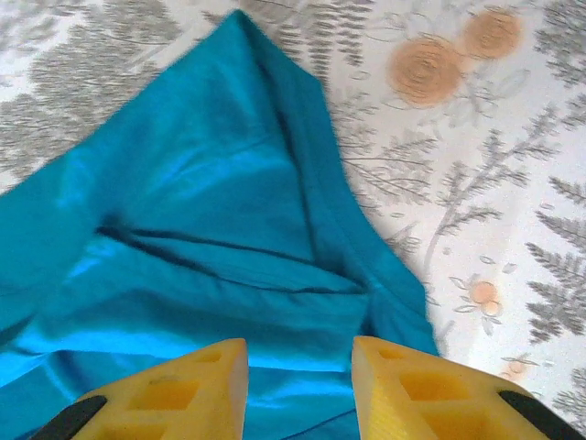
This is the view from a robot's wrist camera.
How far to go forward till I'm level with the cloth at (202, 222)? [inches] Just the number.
4.6
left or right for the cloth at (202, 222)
left
